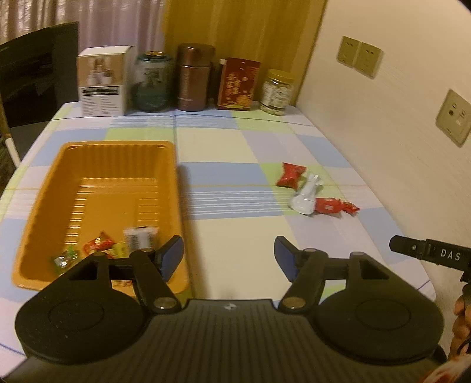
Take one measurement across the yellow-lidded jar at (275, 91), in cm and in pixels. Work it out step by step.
True size ≈ 9.7 cm
Endpoints: (262, 88), (291, 96)
Size in pixels = √((291 − 262)² + (96 − 88)²) = 30 px
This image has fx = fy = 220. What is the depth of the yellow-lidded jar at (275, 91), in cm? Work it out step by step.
Depth = focal length × true size ÷ size in pixels = 220 × 9.7 ÷ 30 = 71.1 cm
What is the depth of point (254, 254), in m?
0.315
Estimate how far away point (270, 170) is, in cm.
47.8
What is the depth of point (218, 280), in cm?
27.6
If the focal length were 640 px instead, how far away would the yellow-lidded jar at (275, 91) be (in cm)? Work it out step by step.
Depth = focal length × true size ÷ size in pixels = 640 × 9.7 ÷ 30 = 206.9 cm
